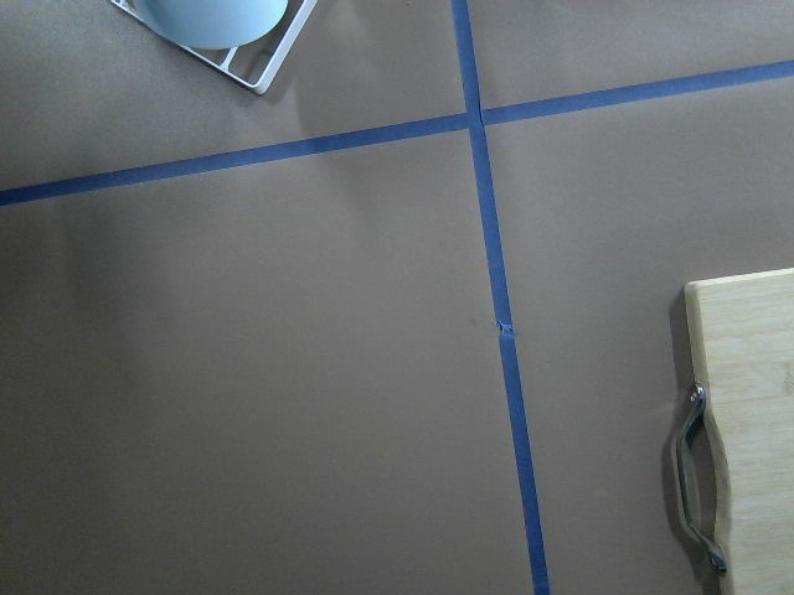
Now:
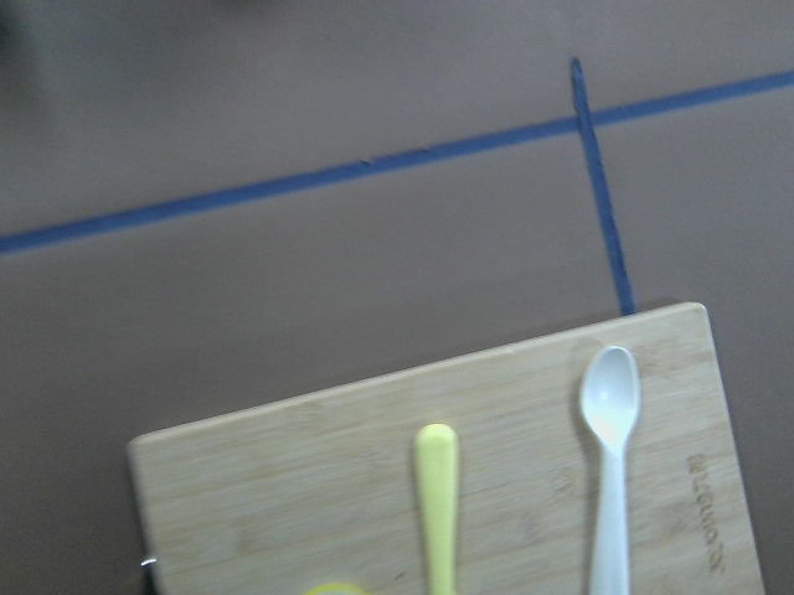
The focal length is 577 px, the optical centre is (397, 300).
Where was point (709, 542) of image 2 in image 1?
out of view
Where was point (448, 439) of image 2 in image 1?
out of view
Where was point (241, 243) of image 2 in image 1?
[789, 115]
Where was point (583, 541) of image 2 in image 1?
out of view
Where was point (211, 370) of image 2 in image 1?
[753, 229]
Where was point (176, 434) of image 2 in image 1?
[735, 280]
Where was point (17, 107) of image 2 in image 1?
out of view
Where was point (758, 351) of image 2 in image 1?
out of view
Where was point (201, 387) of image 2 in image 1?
[743, 244]
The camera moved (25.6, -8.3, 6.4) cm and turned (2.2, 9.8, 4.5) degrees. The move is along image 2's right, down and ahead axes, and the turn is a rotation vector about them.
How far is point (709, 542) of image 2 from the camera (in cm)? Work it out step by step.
Match in image 1: out of view, so can't triangulate
Depth: about 33.1 cm
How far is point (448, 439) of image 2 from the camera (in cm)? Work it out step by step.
Match in image 1: out of view, so can't triangulate
Depth: about 31.3 cm
